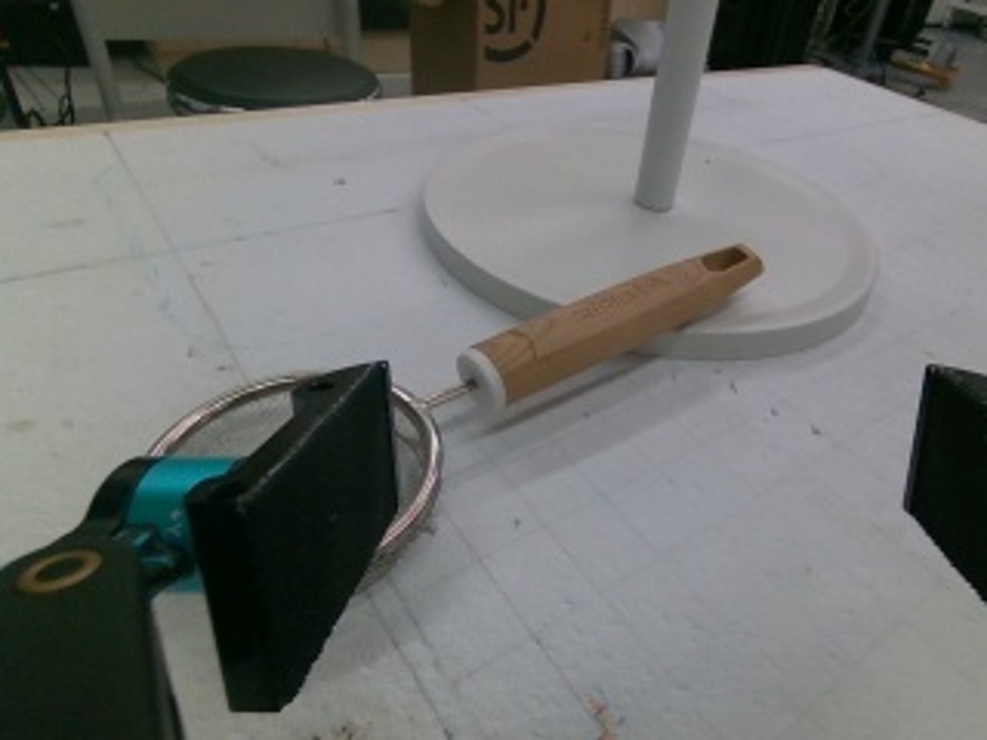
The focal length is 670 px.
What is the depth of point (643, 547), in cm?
17.3
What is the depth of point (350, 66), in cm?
116.3
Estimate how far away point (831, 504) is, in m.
0.194
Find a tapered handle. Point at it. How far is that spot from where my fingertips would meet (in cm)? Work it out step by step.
Where the fingertips would meet: at (646, 414), depth ≈ 11.4 cm
Tapered handle: at (615, 316), depth ≈ 20.9 cm
Ahead = object depth - fingertip depth = 20.9 - 11.4 = 9.5 cm
Right of the fingertips ≈ -0.2 cm
Down from the fingertips ≈ -2.4 cm
Straight-line distance = √(ahead² + right² + down²) = √(9.5² + (-0.2)² + (-2.4)²) = 9.8 cm
